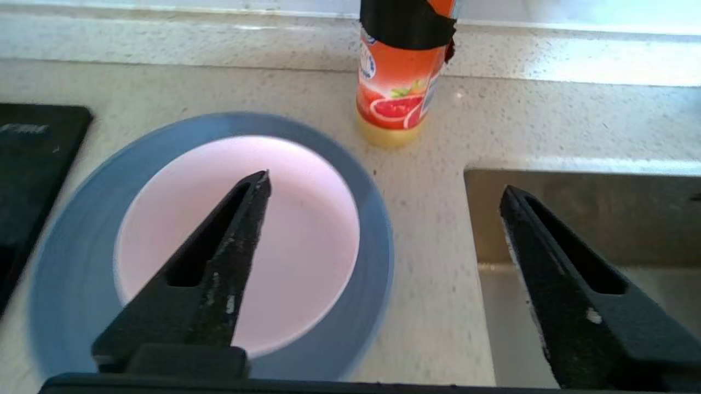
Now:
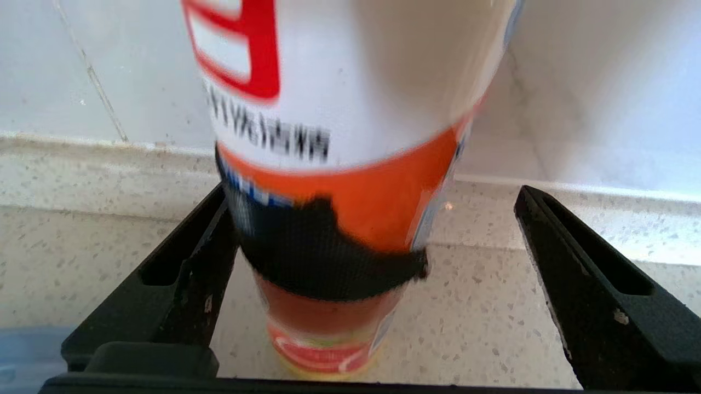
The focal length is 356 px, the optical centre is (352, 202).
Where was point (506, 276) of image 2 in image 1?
[500, 91]
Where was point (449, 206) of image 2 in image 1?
[463, 43]
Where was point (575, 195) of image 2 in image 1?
[549, 31]
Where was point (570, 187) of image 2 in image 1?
[546, 26]
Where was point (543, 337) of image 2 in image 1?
[522, 126]
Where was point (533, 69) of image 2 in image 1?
out of view
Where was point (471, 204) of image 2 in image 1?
[479, 42]
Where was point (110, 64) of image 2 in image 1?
out of view
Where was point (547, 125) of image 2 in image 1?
out of view
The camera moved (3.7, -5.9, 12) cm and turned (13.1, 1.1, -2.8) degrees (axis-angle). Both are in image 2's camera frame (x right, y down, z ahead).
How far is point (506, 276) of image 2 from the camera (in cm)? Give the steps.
In image 1: (500, 91)
Lens distortion: small
With the camera's turn undone = (500, 91) rotated by (-13.1, -1.1, 2.8) degrees = (489, 183)
Shift in y = 183 − 276 = -93 px
Pixels from centre = 183 − 202 = -19 px
Depth = (focal length × move down − pixels from centre × move ahead) ÷ shift = (356 × (-5.9) − (-19) × 12) ÷ (-93) = (-2100.4 − (-228)) ÷ (-93) = -1872.4 ÷ (-93) = 20.1 cm
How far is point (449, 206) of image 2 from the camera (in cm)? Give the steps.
In image 1: (463, 43)
Lens distortion: small
With the camera's turn undone = (463, 43) rotated by (-13.1, -1.1, 2.8) degrees = (453, 138)
Shift in y = 138 − 206 = -68 px
Pixels from centre = 138 − 202 = -64 px
Depth = (focal length × move down − pixels from centre × move ahead) ÷ shift = (356 × (-5.9) − (-64) × 12) ÷ (-68) = (-2100.4 − (-768)) ÷ (-68) = -1332.4 ÷ (-68) = 19.6 cm
